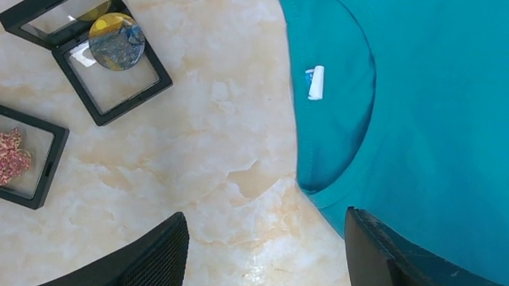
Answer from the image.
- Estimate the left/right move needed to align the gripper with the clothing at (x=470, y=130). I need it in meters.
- right: 0.176 m
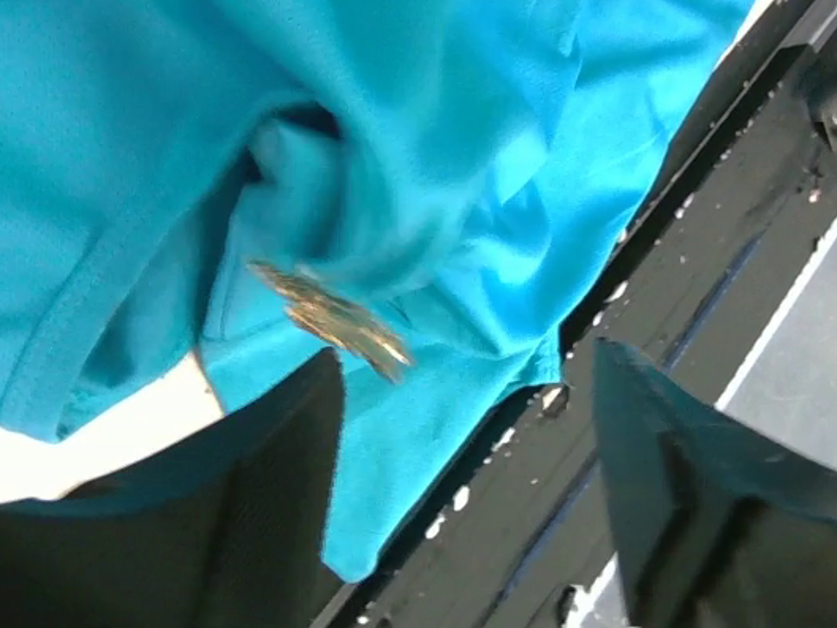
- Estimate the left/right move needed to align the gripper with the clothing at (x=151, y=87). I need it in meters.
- left: 0.093 m
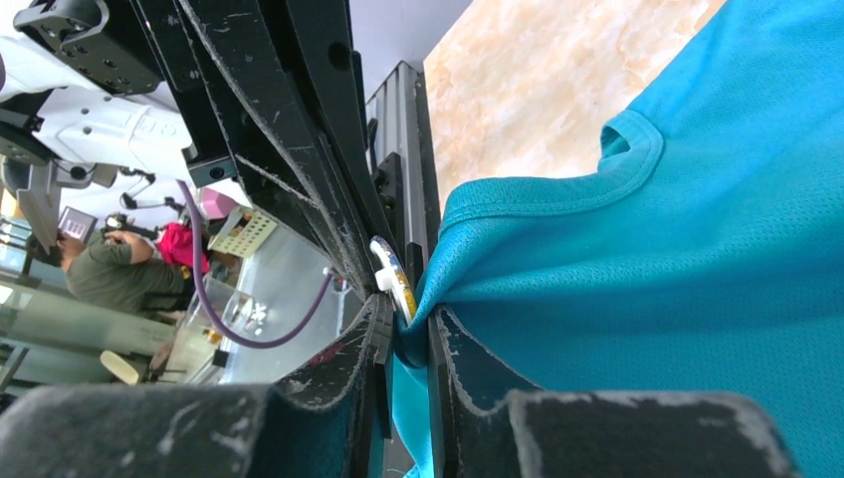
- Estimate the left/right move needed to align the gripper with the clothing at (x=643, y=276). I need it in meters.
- right: 0.081 m
